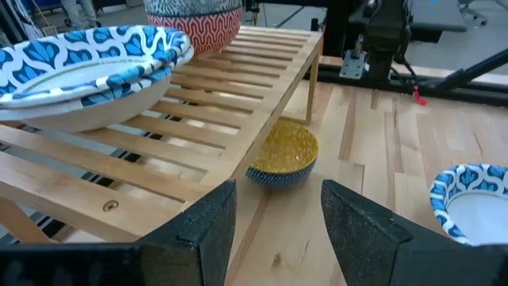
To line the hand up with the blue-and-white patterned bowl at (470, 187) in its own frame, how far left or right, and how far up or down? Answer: It's 0.277 metres right and 0.114 metres down.
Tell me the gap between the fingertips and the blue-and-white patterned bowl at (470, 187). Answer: The gap is 0.364 metres.
